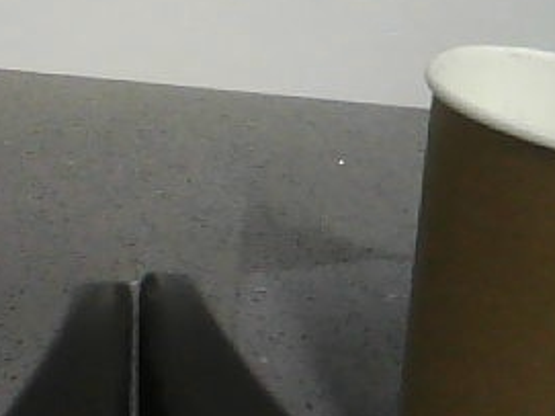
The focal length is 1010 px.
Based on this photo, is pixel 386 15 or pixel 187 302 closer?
pixel 187 302

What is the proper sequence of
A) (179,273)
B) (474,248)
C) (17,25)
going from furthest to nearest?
1. (17,25)
2. (179,273)
3. (474,248)

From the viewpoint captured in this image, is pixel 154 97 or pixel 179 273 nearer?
pixel 179 273

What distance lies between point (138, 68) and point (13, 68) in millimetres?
82

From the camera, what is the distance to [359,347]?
395 mm

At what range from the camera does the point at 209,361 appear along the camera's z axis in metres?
0.096

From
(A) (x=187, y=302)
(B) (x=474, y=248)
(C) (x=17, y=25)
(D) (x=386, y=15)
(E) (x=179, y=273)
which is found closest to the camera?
(A) (x=187, y=302)

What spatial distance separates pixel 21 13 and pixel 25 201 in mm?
212

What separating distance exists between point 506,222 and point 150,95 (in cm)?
41.6

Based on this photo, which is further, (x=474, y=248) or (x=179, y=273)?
(x=179, y=273)

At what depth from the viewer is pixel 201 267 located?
43.2 cm

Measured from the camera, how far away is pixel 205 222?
1.561ft

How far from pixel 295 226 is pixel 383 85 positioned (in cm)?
23.4

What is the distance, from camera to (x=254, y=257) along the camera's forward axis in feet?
1.474

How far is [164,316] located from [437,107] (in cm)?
17.6

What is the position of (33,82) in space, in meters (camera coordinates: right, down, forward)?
(-0.153, -0.078, 0.624)

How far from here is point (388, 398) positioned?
0.366 meters

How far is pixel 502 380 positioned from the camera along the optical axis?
26.7 cm

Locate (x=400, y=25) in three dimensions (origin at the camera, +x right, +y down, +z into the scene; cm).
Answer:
(8.1, -12.1, 67.9)

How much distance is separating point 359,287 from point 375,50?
11.01 inches

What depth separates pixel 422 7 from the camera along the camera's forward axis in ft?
2.220

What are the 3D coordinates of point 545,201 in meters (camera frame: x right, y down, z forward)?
(0.060, -0.002, 0.243)

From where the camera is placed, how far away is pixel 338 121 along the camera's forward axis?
0.649 m
